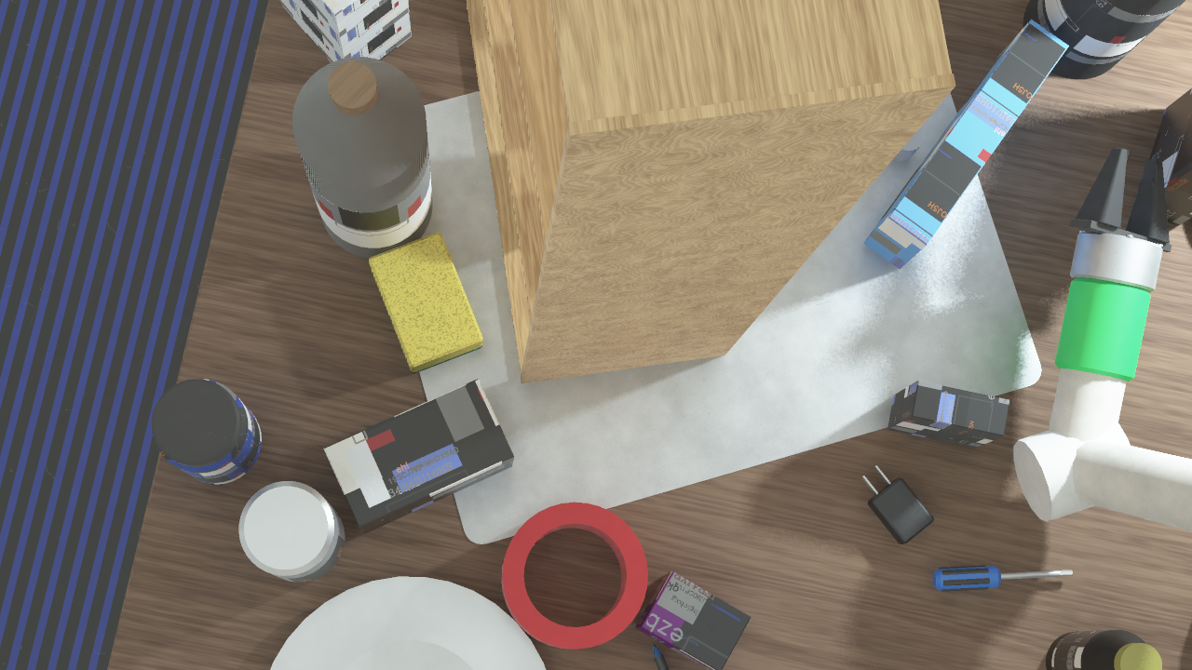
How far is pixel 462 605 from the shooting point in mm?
1405

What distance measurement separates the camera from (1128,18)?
1379 mm

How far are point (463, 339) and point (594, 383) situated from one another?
0.112 metres

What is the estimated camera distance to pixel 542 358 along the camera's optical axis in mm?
1338

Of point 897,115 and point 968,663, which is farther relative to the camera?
point 968,663

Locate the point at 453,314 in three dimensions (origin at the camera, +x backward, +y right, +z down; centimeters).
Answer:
(-141.9, -10.8, -1.6)

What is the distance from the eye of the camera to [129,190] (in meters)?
2.403

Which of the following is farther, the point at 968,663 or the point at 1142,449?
the point at 968,663

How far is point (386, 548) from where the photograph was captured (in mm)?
1421

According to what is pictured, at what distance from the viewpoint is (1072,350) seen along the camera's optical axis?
1.374 metres

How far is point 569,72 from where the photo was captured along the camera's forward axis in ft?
2.501

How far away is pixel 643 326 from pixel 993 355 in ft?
1.168

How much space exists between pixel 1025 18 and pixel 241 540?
75.2 centimetres

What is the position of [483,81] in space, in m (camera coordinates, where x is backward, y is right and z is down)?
(-1.482, -0.089, -0.201)

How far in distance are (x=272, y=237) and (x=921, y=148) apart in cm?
52.1

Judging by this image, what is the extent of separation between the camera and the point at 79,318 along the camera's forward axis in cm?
237.1

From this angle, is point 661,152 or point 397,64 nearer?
point 661,152

